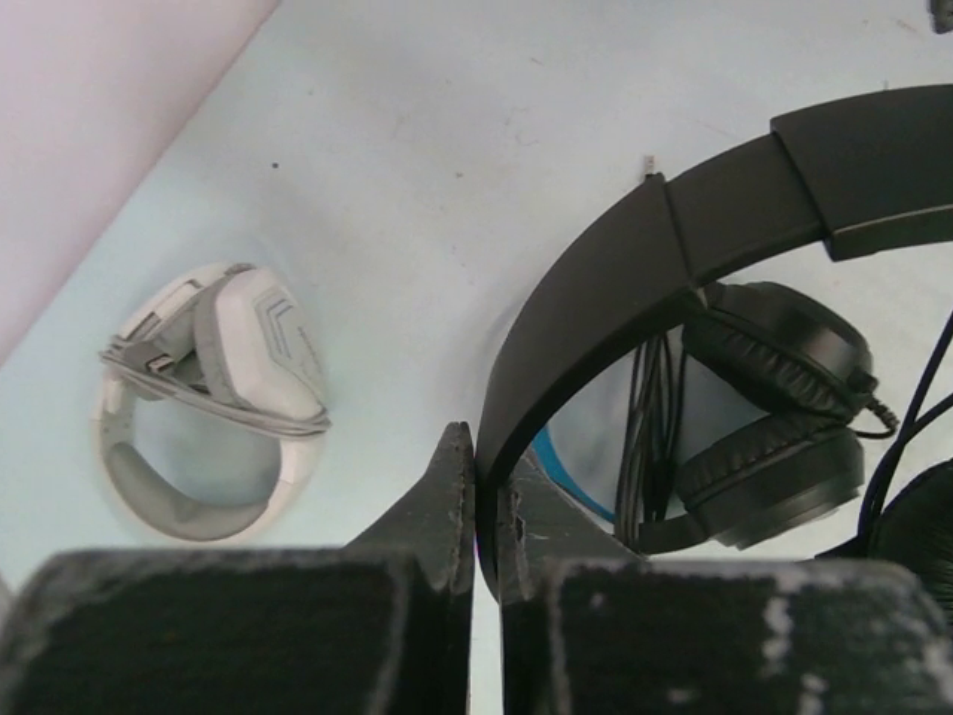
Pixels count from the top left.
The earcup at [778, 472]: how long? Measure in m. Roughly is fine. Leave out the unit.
0.09
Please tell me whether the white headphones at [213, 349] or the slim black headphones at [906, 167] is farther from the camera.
white headphones
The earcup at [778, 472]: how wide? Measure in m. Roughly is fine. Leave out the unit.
0.05
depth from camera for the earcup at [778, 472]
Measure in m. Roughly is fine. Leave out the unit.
0.32
